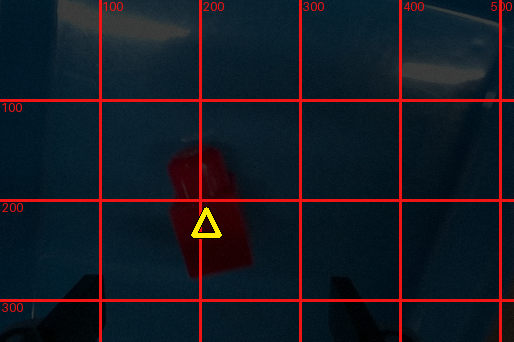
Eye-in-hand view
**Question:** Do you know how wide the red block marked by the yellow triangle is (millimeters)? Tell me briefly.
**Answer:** Around 33mm, I'd say.

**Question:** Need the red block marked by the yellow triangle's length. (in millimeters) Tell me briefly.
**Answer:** Looks like 60mm.

